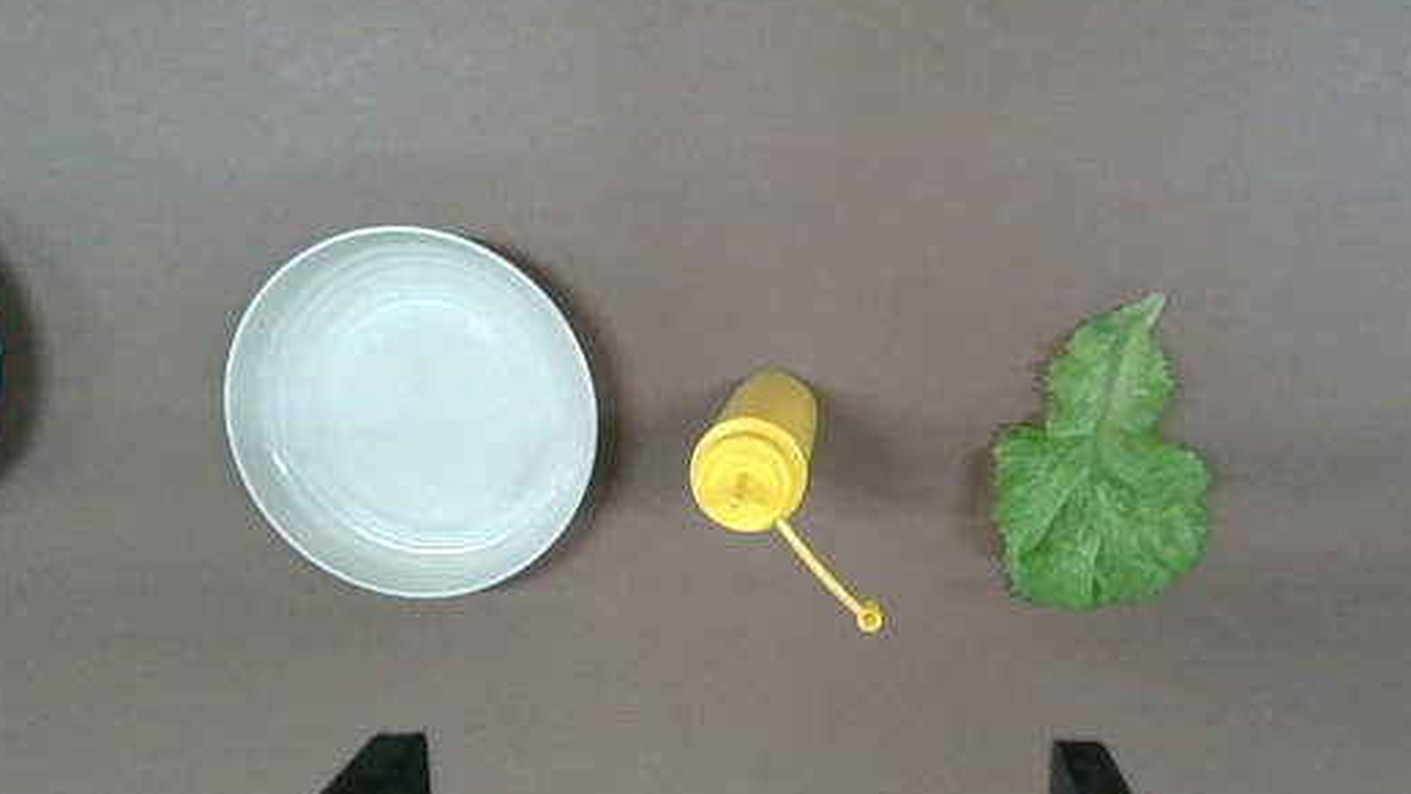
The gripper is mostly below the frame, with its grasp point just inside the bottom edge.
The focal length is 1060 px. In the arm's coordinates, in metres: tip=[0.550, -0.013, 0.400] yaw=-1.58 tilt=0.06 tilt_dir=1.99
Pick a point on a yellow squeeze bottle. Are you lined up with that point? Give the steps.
Yellow squeeze bottle: at (754, 457)
Where the gripper would land: (832, 388)
Offset right in the picture ≈ -0.026 m
Offset up in the picture ≈ -0.005 m
Picture right, in the arm's axes = (cos(yaw), sin(yaw)) = (cos(-1.58), sin(-1.58)) = (-0.009, -1.000)
Picture up, in the arm's axes = (-sin(yaw), cos(yaw)) = (1.000, -0.009)
Move = offset right × picture right + offset up × picture up = -0.026 × (-0.009, -1.000) + (-0.005) × (1.000, -0.009) = (-0.005, 0.026) m
Target = tip + move = (0.550, -0.013) + (-0.005, 0.026) = (0.545, 0.013) m
Distance to move = √((-0.005)² + 0.026²) = 0.026 m
Lined up (within 0.02 m)? 0.026 ≥ 0.02, so no
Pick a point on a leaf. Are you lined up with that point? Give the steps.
Leaf: at (1101, 514)
Where the gripper would land: (832, 388)
Offset right in the picture ≈ 0.140 m
Offset up in the picture ≈ -0.064 m
Picture right, in the arm's axes = (cos(yaw), sin(yaw)) = (cos(-1.58), sin(-1.58)) = (-0.009, -1.000)
Picture up, in the arm's axes = (-sin(yaw), cos(yaw)) = (1.000, -0.009)
Move = offset right × picture right + offset up × picture up = 0.140 × (-0.009, -1.000) + (-0.064) × (1.000, -0.009) = (-0.065, -0.139) m
Target = tip + move = (0.550, -0.013) + (-0.065, -0.139) = (0.485, -0.152) m
Distance to move = √((-0.065)² + (-0.139)²) = 0.153 m
Lined up (within 0.02 m)? 0.153 ≥ 0.02, so no
